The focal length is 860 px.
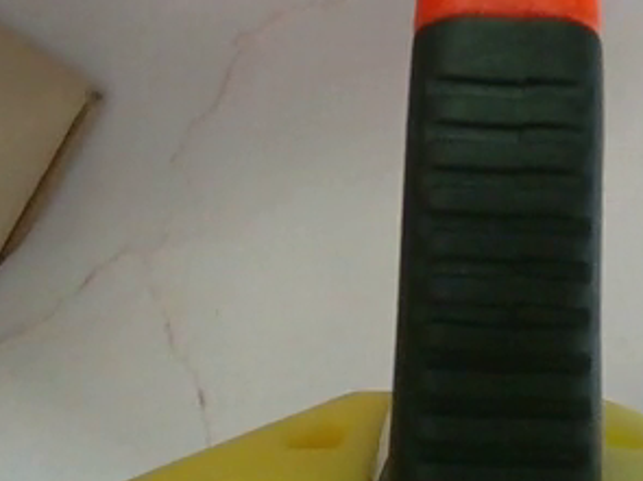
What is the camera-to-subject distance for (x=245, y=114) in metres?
0.177

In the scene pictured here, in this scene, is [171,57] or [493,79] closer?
[493,79]

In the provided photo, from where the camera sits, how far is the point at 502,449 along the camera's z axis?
0.057 m

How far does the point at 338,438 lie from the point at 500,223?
0.107 feet

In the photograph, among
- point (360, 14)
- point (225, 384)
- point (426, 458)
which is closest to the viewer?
point (426, 458)

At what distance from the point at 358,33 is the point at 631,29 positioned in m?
0.055

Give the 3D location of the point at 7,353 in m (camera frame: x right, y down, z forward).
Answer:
(-0.064, 0.023, 0.196)

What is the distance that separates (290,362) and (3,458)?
0.214ft

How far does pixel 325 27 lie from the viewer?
17.0 centimetres

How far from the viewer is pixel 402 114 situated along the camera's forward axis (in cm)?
17.2

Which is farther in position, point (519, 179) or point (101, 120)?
point (101, 120)

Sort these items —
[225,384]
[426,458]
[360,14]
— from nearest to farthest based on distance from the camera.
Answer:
[426,458], [360,14], [225,384]

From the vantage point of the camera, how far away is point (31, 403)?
19.8cm

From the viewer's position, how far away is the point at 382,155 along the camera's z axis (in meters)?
0.175

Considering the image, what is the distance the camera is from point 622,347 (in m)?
0.178

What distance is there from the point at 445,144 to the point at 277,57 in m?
0.117

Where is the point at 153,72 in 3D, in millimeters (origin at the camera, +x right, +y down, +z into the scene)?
(-33, -34, 177)

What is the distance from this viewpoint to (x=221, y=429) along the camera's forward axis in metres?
0.194

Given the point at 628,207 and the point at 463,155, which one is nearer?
the point at 463,155

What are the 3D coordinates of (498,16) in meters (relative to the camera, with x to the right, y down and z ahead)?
(0.013, -0.017, 0.062)

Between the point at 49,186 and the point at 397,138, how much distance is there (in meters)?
0.072

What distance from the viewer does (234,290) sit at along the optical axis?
186mm
